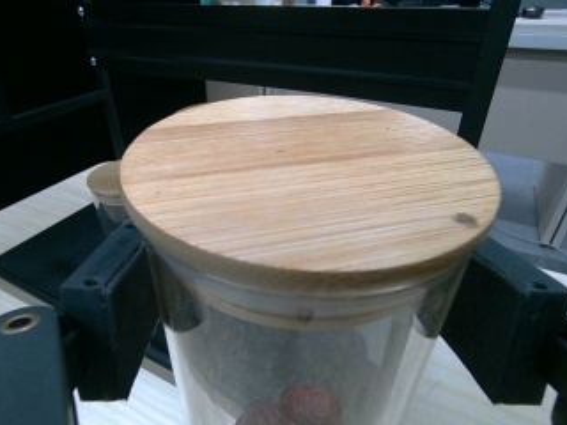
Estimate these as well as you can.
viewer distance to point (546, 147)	1.36 metres.
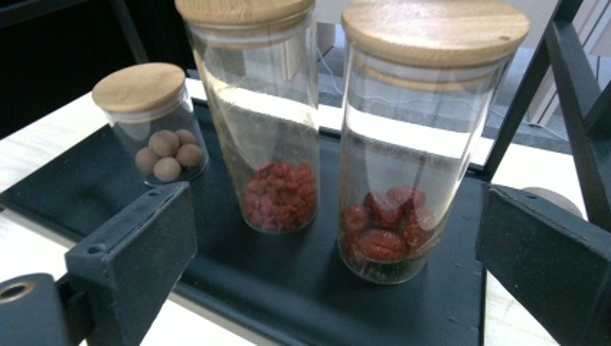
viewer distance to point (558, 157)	0.31 metres.
